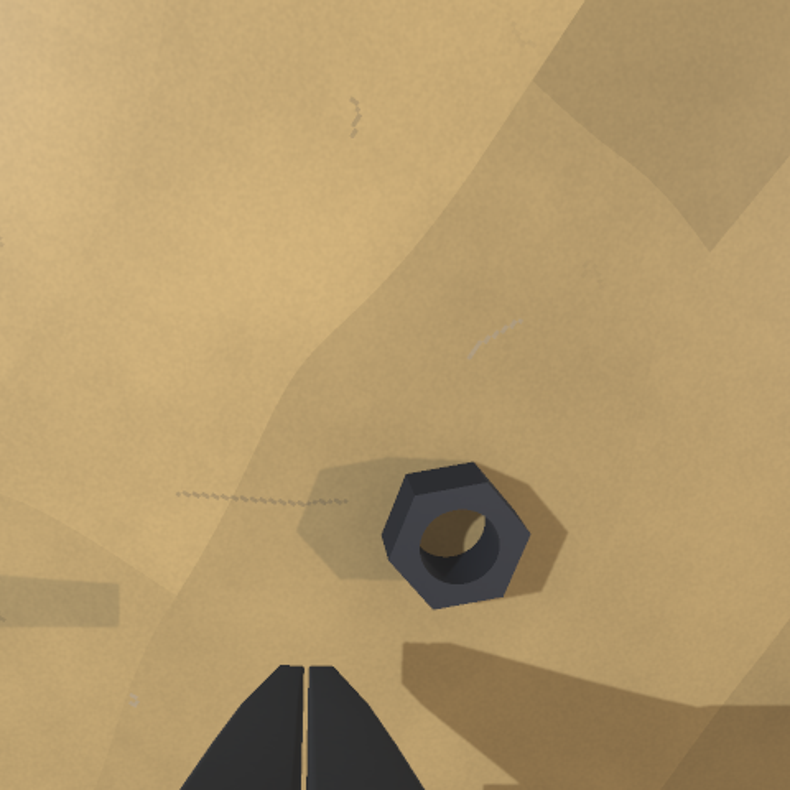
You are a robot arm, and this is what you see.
> From the wrist camera, does the surface at (422, 310) show up left or right of the gripper?
right
> How would the gripper need to translate, in its own coordinates, for its tips to touch the nut (cm)?
right 2.5 / up 0.9 / forward 1.9
> Estimate the left/right move needed to align the gripper with the surface at (678, 754). [cm]
right 6.6
> According to the camera on the gripper, do we move up or down to point at the surface at (422, 310)?
up
> 4 centimetres forward along the gripper axis — would that still leave it short of the surface at (678, 754)? Yes or no?
No
> how much further forward from the gripper tips to the surface at (422, 310)
[cm] Digits only.
2.3
